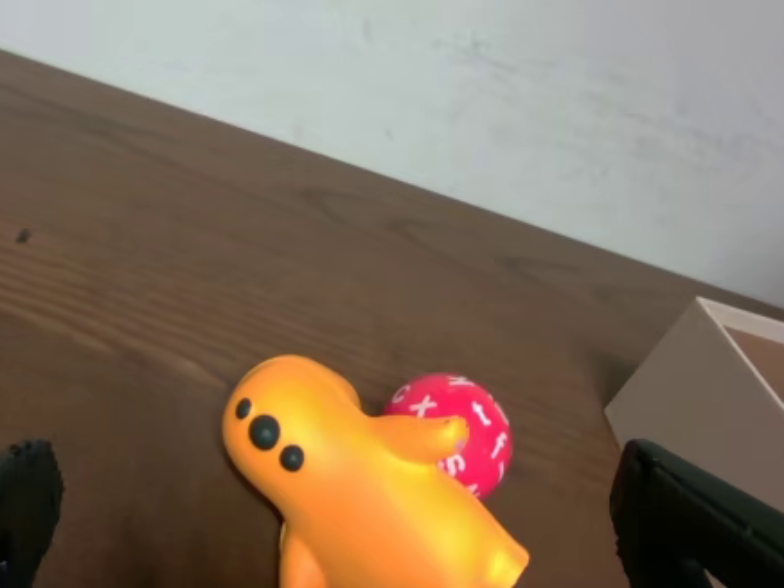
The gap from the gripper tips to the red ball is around 19.1 cm.
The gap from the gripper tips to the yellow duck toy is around 13.9 cm.
